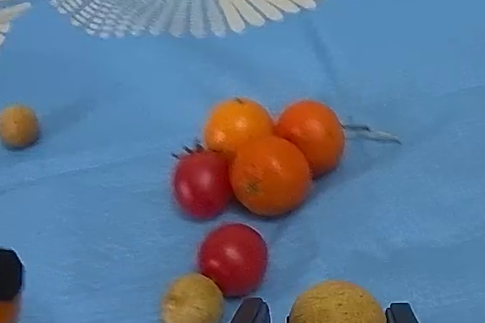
Do you know how wide the red tomato at pixel (233, 255) is? Tell me briefly.
Around 2.9 cm across.
will need to grip the orange fruit at pixel (271, 175), how wide is it
Tell me briefly.
The orange fruit at pixel (271, 175): about 3.6 cm.
I want to know how far the red tomato at pixel (233, 255) is from the camera. Tell me briefly.
About 25.7 cm.
The orange fruit at pixel (271, 175) and the red tomato at pixel (233, 255): distance? Tell me briefly.
Somewhere around 4.7 cm.
